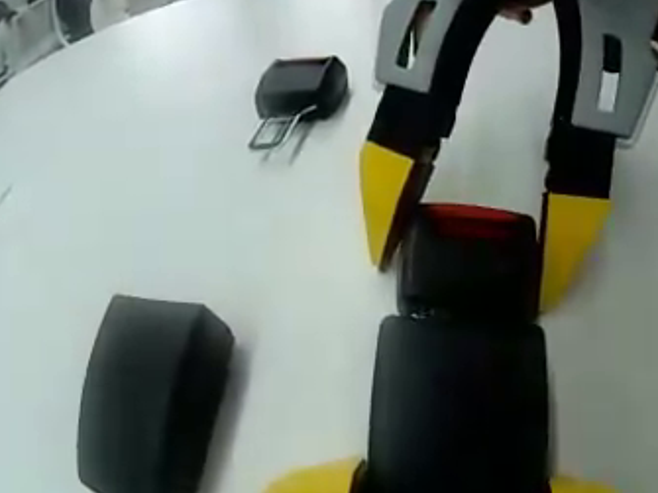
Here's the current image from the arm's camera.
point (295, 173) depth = 21.6 cm
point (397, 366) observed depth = 10.8 cm
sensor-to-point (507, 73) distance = 25.5 cm
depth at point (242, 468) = 12.7 cm
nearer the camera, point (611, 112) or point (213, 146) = Point (611, 112)
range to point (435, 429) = 9.5 cm
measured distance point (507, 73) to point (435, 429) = 25.2 cm
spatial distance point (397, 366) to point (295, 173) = 13.3 cm
